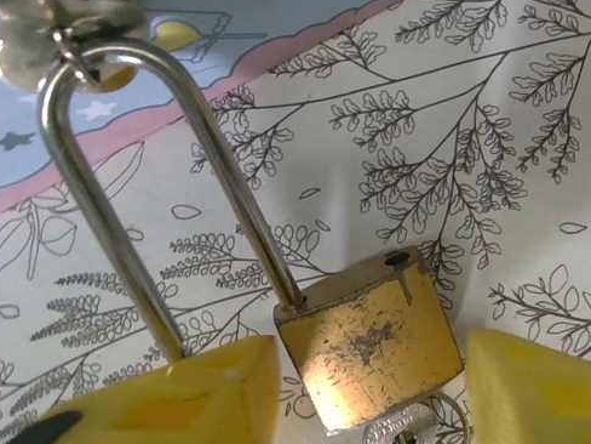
### Quick check: width of the little brass padlock at 368,339 in meters?
about 0.029 m

### I want to know how far the little brass padlock at 368,339 is from the metal hasp at 121,51. Measure in meters.
about 0.062 m

